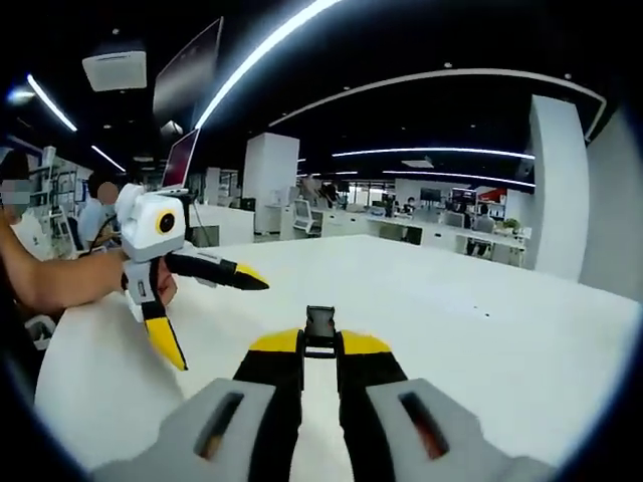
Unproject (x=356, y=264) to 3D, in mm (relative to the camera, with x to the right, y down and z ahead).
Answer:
(96, 65, 557)

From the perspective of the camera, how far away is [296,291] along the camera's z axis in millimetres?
369

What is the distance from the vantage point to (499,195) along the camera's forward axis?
3693mm

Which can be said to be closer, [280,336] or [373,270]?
[280,336]

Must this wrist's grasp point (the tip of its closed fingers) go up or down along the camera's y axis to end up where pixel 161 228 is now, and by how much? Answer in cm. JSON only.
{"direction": "up", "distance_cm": 6.8}

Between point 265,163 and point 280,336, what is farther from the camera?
point 265,163

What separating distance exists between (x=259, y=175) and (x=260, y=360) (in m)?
4.96

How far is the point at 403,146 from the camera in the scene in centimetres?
407.8

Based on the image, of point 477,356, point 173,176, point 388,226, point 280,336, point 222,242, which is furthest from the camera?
point 388,226

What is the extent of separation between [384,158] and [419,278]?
4830 millimetres

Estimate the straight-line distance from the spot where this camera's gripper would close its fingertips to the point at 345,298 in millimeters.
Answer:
232

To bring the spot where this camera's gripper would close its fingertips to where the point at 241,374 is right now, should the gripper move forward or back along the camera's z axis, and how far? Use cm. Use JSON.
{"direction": "back", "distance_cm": 6.4}

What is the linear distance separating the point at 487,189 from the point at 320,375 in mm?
5744

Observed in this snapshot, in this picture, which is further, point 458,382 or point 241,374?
point 458,382

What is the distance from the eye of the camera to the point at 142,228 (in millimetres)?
154

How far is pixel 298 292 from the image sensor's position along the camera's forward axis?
0.37 m

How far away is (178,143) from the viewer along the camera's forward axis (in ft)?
2.40

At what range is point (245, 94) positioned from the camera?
2.86 meters

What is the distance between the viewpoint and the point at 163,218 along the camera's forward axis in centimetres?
17.3

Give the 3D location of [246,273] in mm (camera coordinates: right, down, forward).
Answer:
(-91, 42, 251)

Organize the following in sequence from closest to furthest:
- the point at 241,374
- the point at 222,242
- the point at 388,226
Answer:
1. the point at 241,374
2. the point at 222,242
3. the point at 388,226

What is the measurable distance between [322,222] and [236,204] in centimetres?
286.3

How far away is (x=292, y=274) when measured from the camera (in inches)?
17.92

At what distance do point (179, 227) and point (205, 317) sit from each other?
0.13m

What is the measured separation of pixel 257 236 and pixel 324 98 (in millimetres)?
3138

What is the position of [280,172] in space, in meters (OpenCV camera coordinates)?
(-0.930, -1.619, 4.810)

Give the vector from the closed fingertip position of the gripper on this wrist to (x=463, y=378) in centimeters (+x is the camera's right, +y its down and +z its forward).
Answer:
(13.9, 9.0, 2.0)
